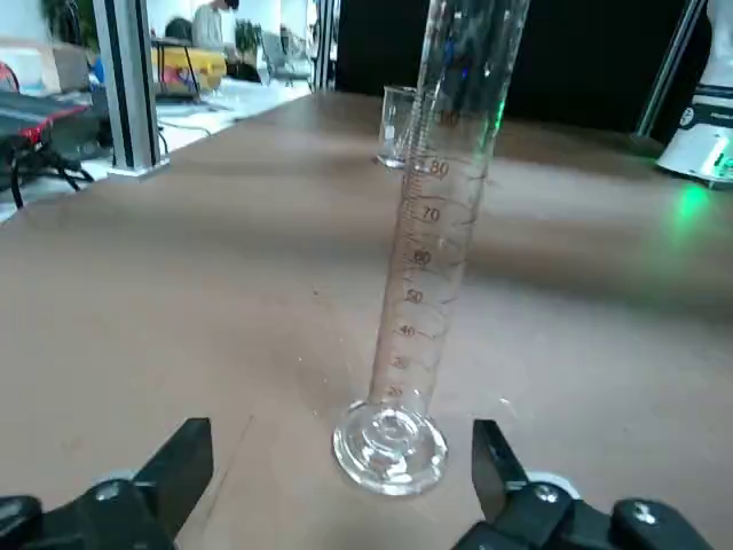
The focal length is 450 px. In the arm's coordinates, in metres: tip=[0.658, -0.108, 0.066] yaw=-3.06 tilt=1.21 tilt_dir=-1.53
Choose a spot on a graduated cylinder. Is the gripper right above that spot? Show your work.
Graduated cylinder: pixel (427, 246)
Spot straight below the gripper: (334, 534)
Error right in the image ≈ 0.025 m
Error up in the image ≈ 0.039 m
Image right, in the arm's axes = (cos(yaw), sin(yaw)) = (cos(-3.06), sin(-3.06)) = (-0.997, -0.082)
Image up, in the arm's axes = (-sin(yaw), cos(yaw)) = (0.082, -0.997)
Move = error right × image right + error up × image up = 0.025 × (-0.997, -0.082) + 0.039 × (0.082, -0.997) = (-0.022, -0.041) m
Goal = tip + move = (0.658, -0.108) + (-0.022, -0.041) = (0.636, -0.149) m
Length of the move = √((-0.022)² + (-0.041)²) = 0.047 m
Lined up (within 0.02 m)? 0.047 ≥ 0.02, so no
